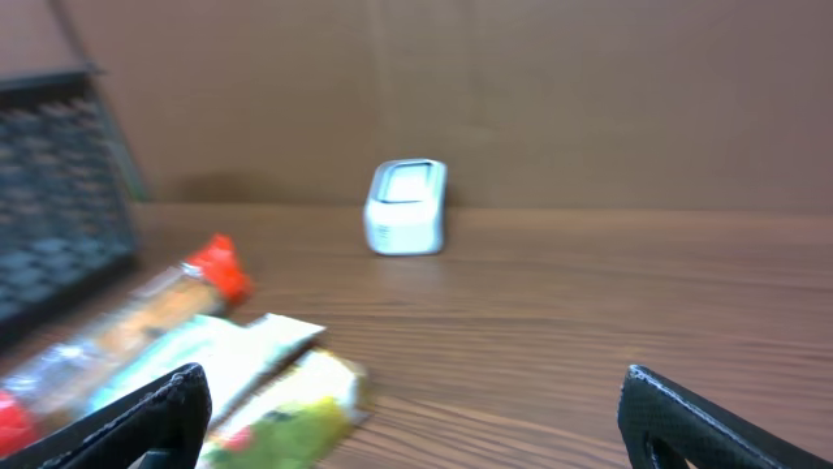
<question>Against the white barcode scanner as a reference, what is the depth of the green packet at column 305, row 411 relative to the camera? Choose farther or closer.
a. closer
b. farther</question>
<answer>a. closer</answer>
<question>Quick check: is the white barcode scanner too wide for fingers that open to 5 cm?
a. Yes
b. No</question>
<answer>a. Yes</answer>
<question>Relative to the photo, should the white barcode scanner be pushed down or up so it arrives at the green packet?
a. down
b. up</question>
<answer>a. down</answer>
